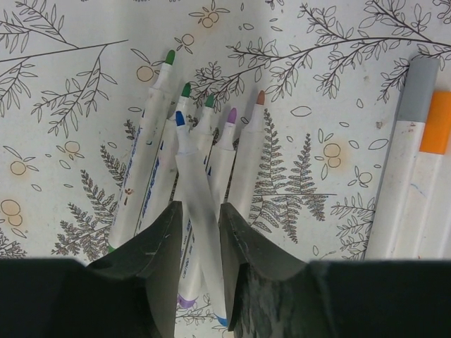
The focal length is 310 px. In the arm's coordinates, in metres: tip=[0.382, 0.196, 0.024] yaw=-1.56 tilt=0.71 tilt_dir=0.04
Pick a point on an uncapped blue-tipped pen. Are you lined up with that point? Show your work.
Uncapped blue-tipped pen: pixel (190, 165)
Spot straight below the gripper: (201, 209)
Error right in the image ≈ -0.004 m
Error up in the image ≈ 0.023 m
Image right, in the arm's axes = (cos(yaw), sin(yaw)) = (cos(-1.56), sin(-1.56)) = (0.011, -1.000)
Image up, in the arm's axes = (-sin(yaw), cos(yaw)) = (1.000, 0.011)
Move = error right × image right + error up × image up = -0.004 × (0.011, -1.000) + 0.023 × (1.000, 0.011) = (0.023, 0.004) m
New position = tip + move = (0.382, 0.196) + (0.023, 0.004) = (0.405, 0.200) m
Length of the move = √(0.023² + 0.004²) = 0.023 m
Lined up (within 0.02 m)? 0.023 ≥ 0.02, so no
